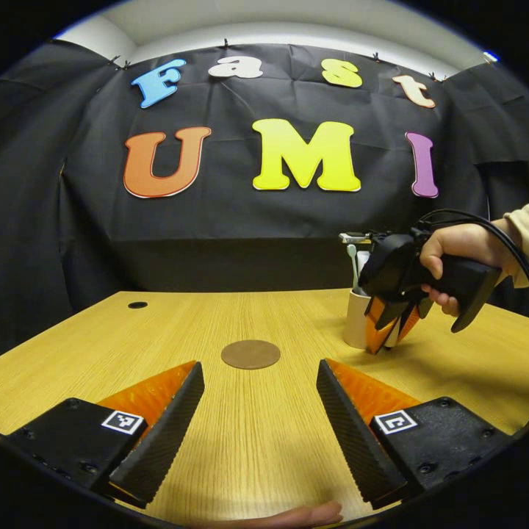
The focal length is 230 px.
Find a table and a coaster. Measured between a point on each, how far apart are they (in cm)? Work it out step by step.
Table: at (164, 330), depth ≈ 40.6 cm
Coaster: at (250, 354), depth ≈ 33.5 cm
Difference in the image plane ≈ 16.9 cm
Depth difference = 40.6 - 33.5 = 7.1 cm
Straight-line distance = √(difference in the image plane² + depth difference²) = √(16.9² + 7.1²) = 18.3 cm
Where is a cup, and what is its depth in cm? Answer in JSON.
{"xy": [355, 323], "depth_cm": 33.3}
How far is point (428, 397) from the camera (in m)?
0.191
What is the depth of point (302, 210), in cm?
66.7
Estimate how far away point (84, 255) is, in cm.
58.7
